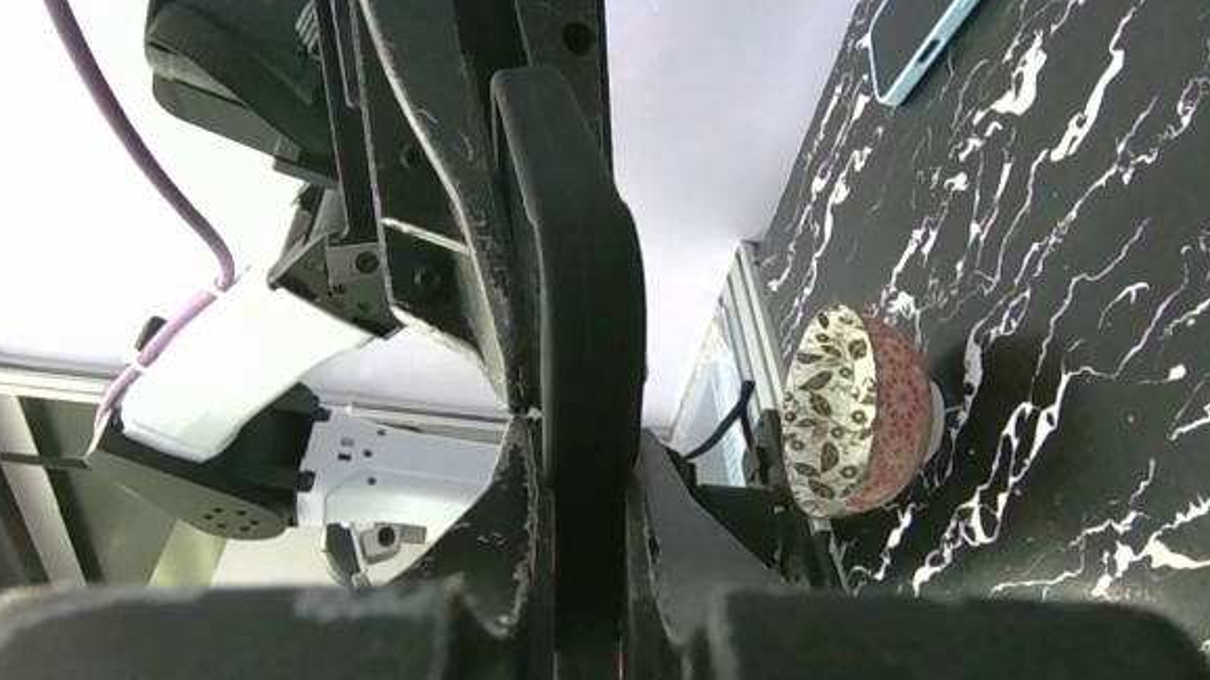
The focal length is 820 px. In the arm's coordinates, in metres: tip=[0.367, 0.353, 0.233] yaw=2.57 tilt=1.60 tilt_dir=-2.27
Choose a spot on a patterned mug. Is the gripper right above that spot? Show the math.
Patterned mug: pixel (871, 438)
Spot straight below the gripper: right of the image
Offset right in the image ≈ -0.151 m
Offset up in the image ≈ 0.151 m
Image right, in the arm's axes = (cos(yaw), sin(yaw)) = (cos(2.57), sin(2.57)) = (-0.841, 0.541)
Image up, in the arm's axes = (-sin(yaw), cos(yaw)) = (-0.541, -0.841)
Move = offset right × image right + offset up × image up = -0.151 × (-0.841, 0.541) + 0.151 × (-0.541, -0.841) = (0.045, -0.209) m
New position = tip + move = (0.367, 0.353) + (0.045, -0.209) = (0.412, 0.144) m
Length of the move = √(0.045² + (-0.209)²) = 0.214 m
Lined up (within 0.02 m)? 0.214 ≥ 0.02, so no
